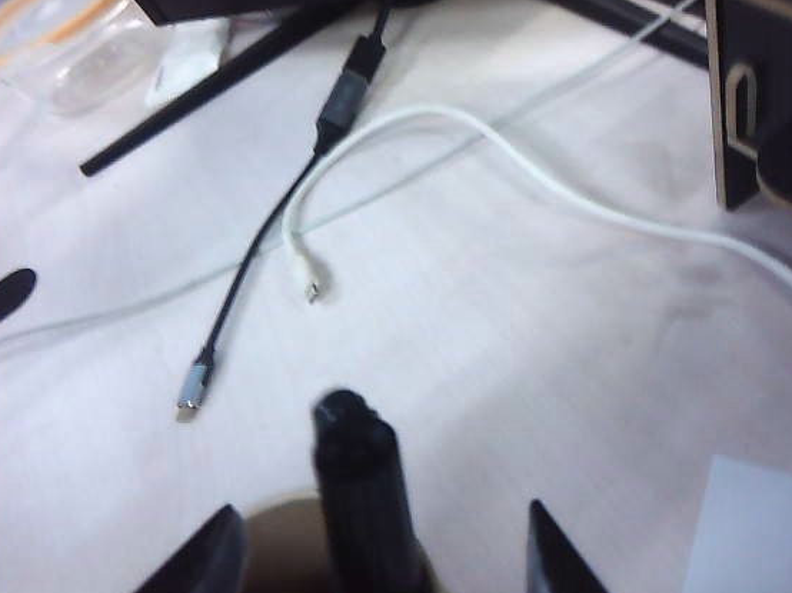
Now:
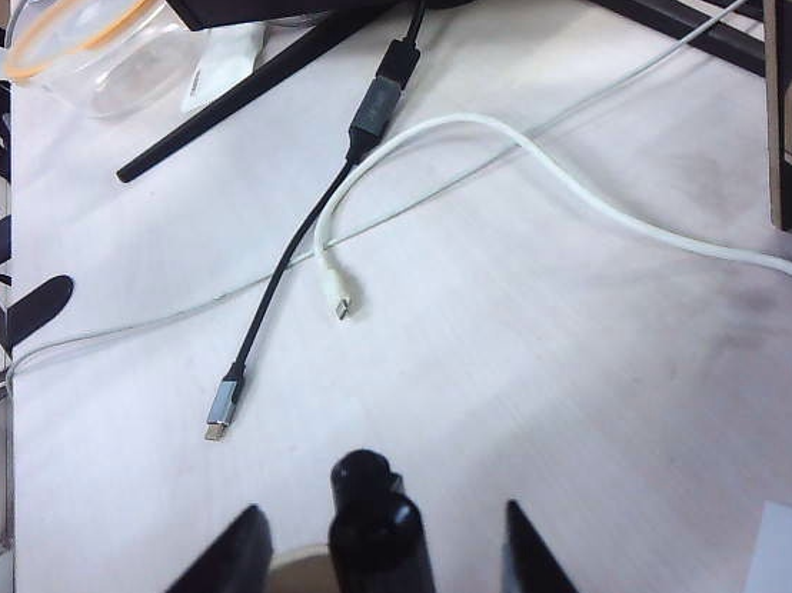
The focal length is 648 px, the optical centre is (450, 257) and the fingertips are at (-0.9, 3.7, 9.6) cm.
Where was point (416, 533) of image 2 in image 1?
[392, 449]
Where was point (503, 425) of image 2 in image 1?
[470, 396]
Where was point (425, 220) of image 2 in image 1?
[393, 208]
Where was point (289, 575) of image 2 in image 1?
[268, 520]
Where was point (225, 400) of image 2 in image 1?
[195, 384]
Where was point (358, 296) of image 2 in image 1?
[327, 281]
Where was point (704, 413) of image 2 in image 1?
[656, 378]
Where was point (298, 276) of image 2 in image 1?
[266, 264]
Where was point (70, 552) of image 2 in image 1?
[38, 536]
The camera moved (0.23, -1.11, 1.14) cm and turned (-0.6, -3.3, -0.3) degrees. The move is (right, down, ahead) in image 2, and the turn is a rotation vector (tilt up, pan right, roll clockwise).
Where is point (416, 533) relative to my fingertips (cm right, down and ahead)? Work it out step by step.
In image 1: (392, 449)
Lens distortion: small
Without the rotation = (392, 449) rotated by (0.6, 3.3, 0.3) degrees = (429, 441)
Disparity in y = 441 - 533 = -92 px
Pixels from centre = 441 - 257 = 184 px
Depth = (focal length * move down - pixels from centre * move ahead) / disparity = (648 * (-1.11) - 184 * 1.14) / (-92) = (-719.28 - 209.76) / (-92) = -929.04 / (-92) = 10.1 cm
Right of the camera = (x - centre x) * depth / focal length = (416 - 450) * 10.1 / 648 = -0.5 cm
Down from the camera = (y - centre y) * depth / focal length = (533 - 257) * 10.1 / 648 = 4.3 cm
From the fingertips = (right, down, depth) - fingertips = (-0.5, 4.3, 10.1) - (-0.9, 3.7, 9.6) = (0.4, 0.6, 0.5) cm
If I closed now, would that point be between the fingertips? yes
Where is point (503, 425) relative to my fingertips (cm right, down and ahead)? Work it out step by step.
In image 1: (470, 396)
Lens distortion: small
Without the rotation = (470, 396) rotated by (0.6, 3.3, 0.3) degrees = (507, 390)
Disparity in y = 390 - 425 = -35 px
Pixels from centre = 390 - 257 = 133 px
Depth = (focal length * move down - pixels from centre * move ahead) / disparity = (648 * (-1.11) - 133 * 1.14) / (-35) = (-719.28 - 151.62) / (-35) = -870.9 / (-35) = 24.9 cm
Right of the camera = (x - centre x) * depth / focal length = (503 - 450) * 24.9 / 648 = 2.0 cm
Down from the camera = (y - centre y) * depth / focal length = (425 - 257) * 24.9 / 648 = 6.5 cm
From the fingertips = (right, down, depth) - fingertips = (2.0, 6.5, 24.9) - (-0.9, 3.7, 9.6) = (2.9, 2.8, 15.3) cm
If I closed now, would that point be between the fingertips? no
